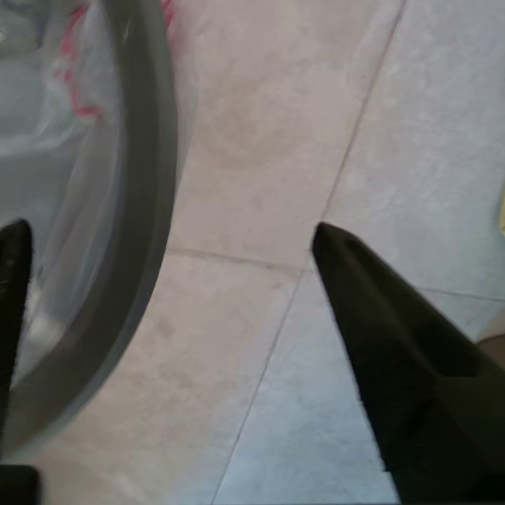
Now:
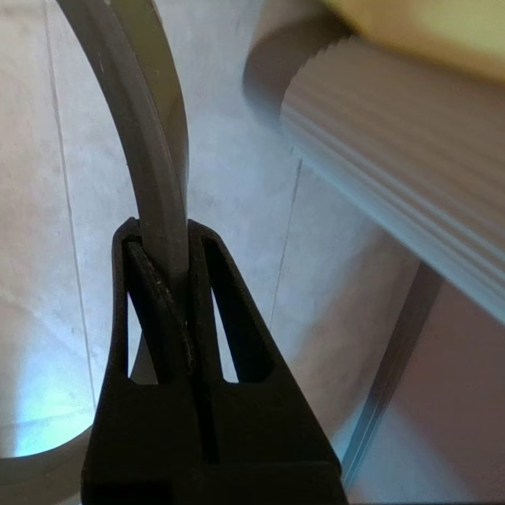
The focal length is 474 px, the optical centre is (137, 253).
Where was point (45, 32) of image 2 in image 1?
[293, 289]
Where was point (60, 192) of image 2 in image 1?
[237, 421]
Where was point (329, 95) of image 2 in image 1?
out of view
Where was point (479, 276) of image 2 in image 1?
out of view
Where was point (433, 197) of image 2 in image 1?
out of view
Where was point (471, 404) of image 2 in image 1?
out of view
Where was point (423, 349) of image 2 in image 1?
out of view
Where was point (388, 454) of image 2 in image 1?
out of view
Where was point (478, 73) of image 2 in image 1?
out of view
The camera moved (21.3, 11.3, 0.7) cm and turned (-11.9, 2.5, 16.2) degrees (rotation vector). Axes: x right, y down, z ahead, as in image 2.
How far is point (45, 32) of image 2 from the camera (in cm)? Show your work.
Match in image 1: (293, 289)
Lens distortion: small
Corrected for the turn = (293, 289) rotated by (11.9, -2.5, -16.2) degrees = (263, 149)
Disparity in x = 263 - 45 = 218 px
Pixels from centre = 263 - 137 = 126 px
Depth = (focal length * move right - pixels from centre * move ahead) / disparity = (474 * 21.3 - 126 * 0.7) / 218 = (10096.2 - 88.2) / 218 = 10008 / 218 = 45.9 cm
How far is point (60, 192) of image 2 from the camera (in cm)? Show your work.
Match in image 1: (237, 421)
Lens distortion: small
Corrected for the turn = (237, 421) rotated by (11.9, -2.5, -16.2) degrees = (239, 287)
Disparity in x = 239 - 60 = 179 px
Pixels from centre = 239 - 137 = 102 px
Depth = (focal length * move right - pixels from centre * move ahead) / disparity = (474 * 21.3 - 102 * 0.7) / 179 = (10096.2 - 71.4) / 179 = 10024.8 / 179 = 56.0 cm
